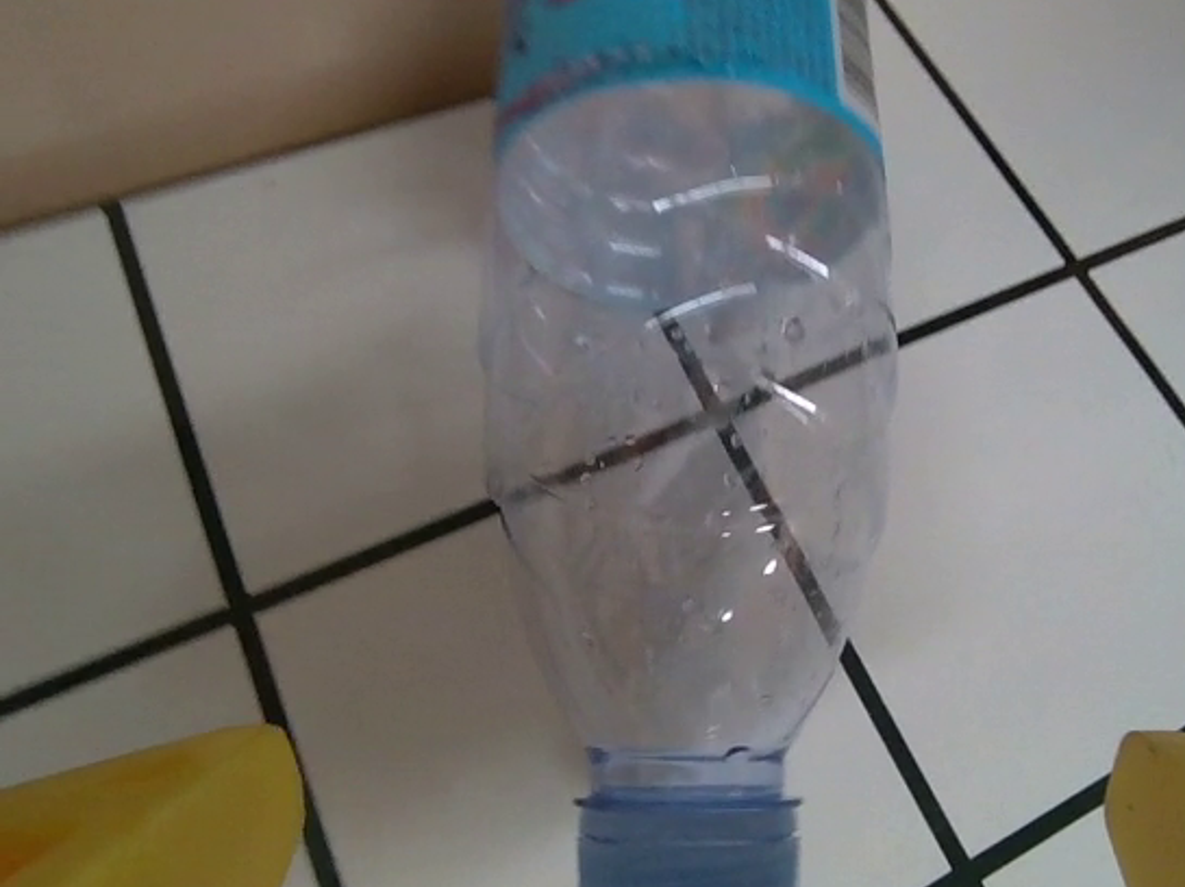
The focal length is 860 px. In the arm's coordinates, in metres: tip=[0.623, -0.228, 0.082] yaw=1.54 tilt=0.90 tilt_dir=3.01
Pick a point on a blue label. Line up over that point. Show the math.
Blue label: at (653, 31)
Spot straight below the gripper: (655, 806)
Error right in the picture ≈ -0.008 m
Error up in the picture ≈ 0.103 m
Picture right, in the arm's axes = (cos(yaw), sin(yaw)) = (cos(1.54), sin(1.54)) = (0.031, 1.000)
Picture up, in the arm's axes = (-sin(yaw), cos(yaw)) = (-1.000, 0.031)
Move = error right · picture right + error up · picture up = -0.008 · (0.031, 1.000) + 0.103 · (-1.000, 0.031) = (-0.103, -0.005) m
New position = tip + move = (0.623, -0.228) + (-0.103, -0.005) = (0.520, -0.233) m
Length of the move = √((-0.103)² + (-0.005)²) = 0.103 m
Lined up before moving (within 0.02 m)? 0.103 ≥ 0.02, so no
